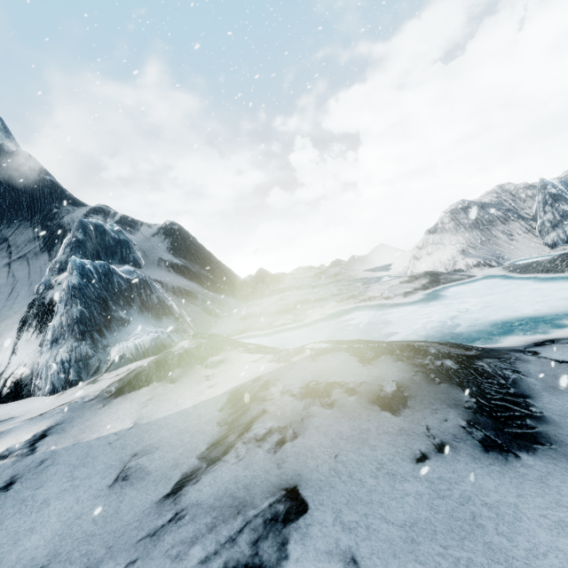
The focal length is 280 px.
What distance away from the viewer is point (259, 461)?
142 inches

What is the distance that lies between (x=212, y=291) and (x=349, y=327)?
15.8 m

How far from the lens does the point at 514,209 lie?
2394 centimetres

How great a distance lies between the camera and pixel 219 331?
53.7 ft

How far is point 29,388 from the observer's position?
36.5 ft

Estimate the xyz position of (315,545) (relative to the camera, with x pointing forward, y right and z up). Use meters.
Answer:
(2.47, 0.27, -2.27)

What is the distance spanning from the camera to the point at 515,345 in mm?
6281

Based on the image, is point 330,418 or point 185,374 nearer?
point 330,418

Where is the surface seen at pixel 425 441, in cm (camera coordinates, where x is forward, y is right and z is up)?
(340, 170, -189)

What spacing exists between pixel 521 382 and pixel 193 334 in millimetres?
9391

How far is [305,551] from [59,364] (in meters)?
12.7

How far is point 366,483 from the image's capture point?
3029mm

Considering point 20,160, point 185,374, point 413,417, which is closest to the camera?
point 413,417

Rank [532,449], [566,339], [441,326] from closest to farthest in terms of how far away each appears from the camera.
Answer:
[532,449]
[566,339]
[441,326]

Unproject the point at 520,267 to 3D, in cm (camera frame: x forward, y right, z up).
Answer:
(1458, 1214, 84)

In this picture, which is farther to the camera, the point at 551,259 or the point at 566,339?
the point at 551,259

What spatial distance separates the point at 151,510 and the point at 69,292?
14.3m

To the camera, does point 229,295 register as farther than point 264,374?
Yes

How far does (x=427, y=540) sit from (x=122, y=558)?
286cm

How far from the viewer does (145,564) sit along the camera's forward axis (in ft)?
8.67

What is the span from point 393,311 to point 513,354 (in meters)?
7.96

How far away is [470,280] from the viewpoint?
50.5 ft

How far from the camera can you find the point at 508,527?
7.68 feet
